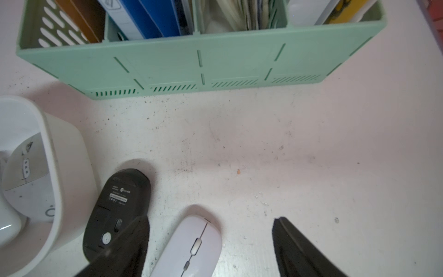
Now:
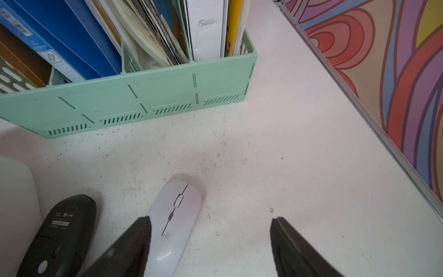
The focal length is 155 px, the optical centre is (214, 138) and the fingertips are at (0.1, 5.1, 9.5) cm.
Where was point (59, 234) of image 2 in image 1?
[119, 209]
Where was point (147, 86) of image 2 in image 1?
[218, 53]
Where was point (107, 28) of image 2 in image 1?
out of view
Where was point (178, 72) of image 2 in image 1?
[265, 39]
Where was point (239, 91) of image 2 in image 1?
[322, 71]
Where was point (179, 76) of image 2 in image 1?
[263, 45]
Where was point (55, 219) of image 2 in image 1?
[112, 192]
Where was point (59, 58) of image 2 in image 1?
[119, 3]
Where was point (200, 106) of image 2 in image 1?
[266, 83]
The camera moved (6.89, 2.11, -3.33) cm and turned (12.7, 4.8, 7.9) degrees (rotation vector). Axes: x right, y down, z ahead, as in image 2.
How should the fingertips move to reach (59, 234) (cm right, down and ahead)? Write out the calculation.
In image 1: (119, 209)
Lens distortion: small
Without the rotation = (119, 209) rotated by (-12.7, -4.8, -7.9) degrees = (99, 280)
Disparity in y = 280 - 234 = 46 px
Pixels from centre = 280 - 138 = 142 px
Depth = (focal length × move down - pixels from centre × move ahead) / disparity = (155 × 2.11 - 142 × (-3.33)) / 46 = (327.05 - (-472.86)) / 46 = 799.91 / 46 = 17.4 cm
Right of the camera ≈ -17.4 cm
Down from the camera ≈ 10.1 cm
From the fingertips = (right, down, depth) - fingertips = (-17.4, 10.1, 17.4) - (0.1, 5.1, 9.5) = (-17.5, 5.0, 7.9) cm
Would closing now pinch that exact spot? no
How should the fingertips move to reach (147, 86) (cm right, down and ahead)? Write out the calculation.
In image 1: (218, 53)
Lens distortion: small
Without the rotation = (218, 53) rotated by (-12.7, -4.8, -7.9) degrees = (197, 94)
Disparity in x = 197 - 147 = 50 px
Pixels from centre = 197 - 214 = -17 px
Depth = (focal length × move right - pixels from centre × move ahead) / disparity = (155 × 6.89 - (-17) × (-3.33)) / 50 = (1067.95 - 56.61) / 50 = 1011.34 / 50 = 20.2 cm
Right of the camera ≈ -8.7 cm
Down from the camera ≈ -6.3 cm
From the fingertips = (right, down, depth) - fingertips = (-8.7, -6.3, 20.2) - (0.1, 5.1, 9.5) = (-8.8, -11.4, 10.7) cm
Would closing now pinch that exact spot? no
